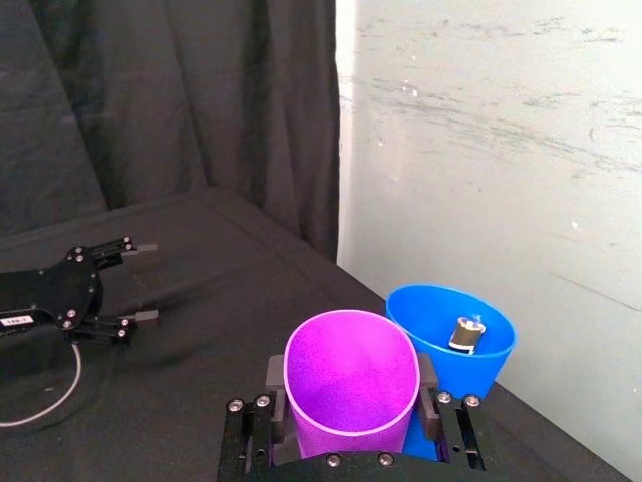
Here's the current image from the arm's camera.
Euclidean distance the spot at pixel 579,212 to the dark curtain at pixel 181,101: 69.0 cm
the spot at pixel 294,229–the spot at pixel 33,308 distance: 68.1 cm
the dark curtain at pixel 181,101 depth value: 73.8 cm
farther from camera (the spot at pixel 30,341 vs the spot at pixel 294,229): The spot at pixel 294,229
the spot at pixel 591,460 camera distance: 31.3 cm
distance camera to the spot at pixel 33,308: 31.8 cm
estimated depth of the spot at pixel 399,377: 16.4 cm
